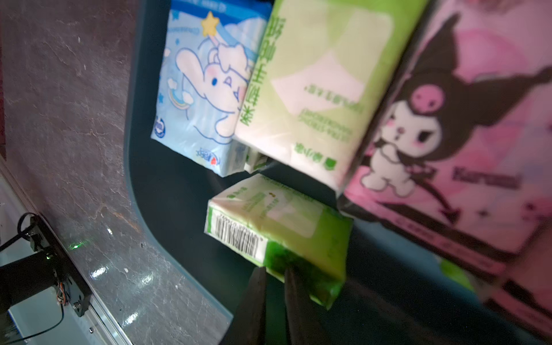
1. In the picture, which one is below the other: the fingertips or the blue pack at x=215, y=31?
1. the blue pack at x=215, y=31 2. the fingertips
2. the fingertips
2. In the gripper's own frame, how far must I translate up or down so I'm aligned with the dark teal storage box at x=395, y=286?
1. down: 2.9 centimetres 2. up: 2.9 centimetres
1. down: 2.9 centimetres
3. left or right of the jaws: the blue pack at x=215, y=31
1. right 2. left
2. left
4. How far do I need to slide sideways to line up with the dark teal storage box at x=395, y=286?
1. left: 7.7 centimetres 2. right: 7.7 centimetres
2. right: 7.7 centimetres
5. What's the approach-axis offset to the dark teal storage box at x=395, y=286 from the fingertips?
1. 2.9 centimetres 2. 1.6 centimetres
2. 1.6 centimetres
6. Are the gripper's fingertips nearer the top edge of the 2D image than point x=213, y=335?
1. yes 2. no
1. yes
